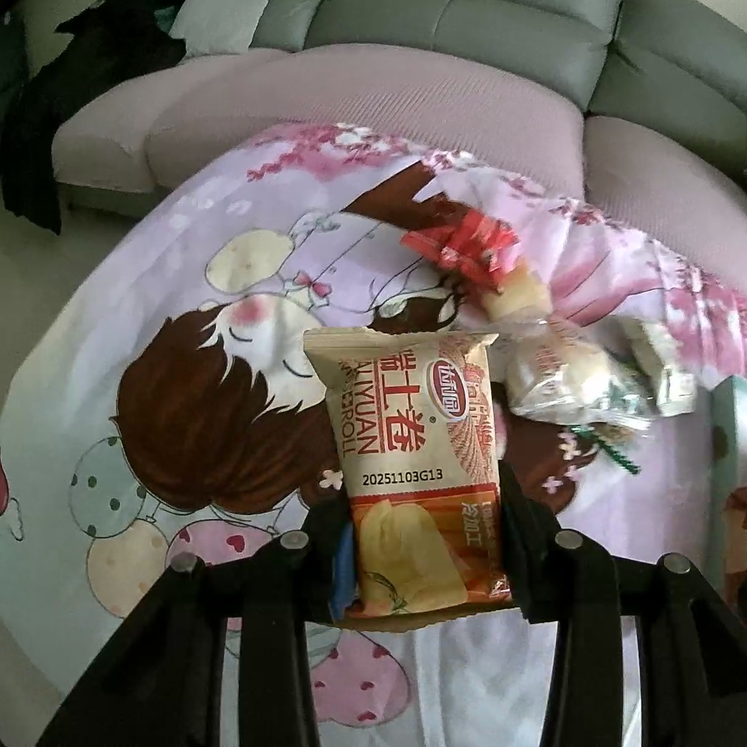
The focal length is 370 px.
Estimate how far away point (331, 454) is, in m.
0.193
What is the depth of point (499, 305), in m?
0.238
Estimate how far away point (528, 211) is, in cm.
31.3
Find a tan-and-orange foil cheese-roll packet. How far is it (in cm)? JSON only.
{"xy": [409, 402], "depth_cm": 10.3}
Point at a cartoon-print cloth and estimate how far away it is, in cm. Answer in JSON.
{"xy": [163, 424], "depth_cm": 17.4}
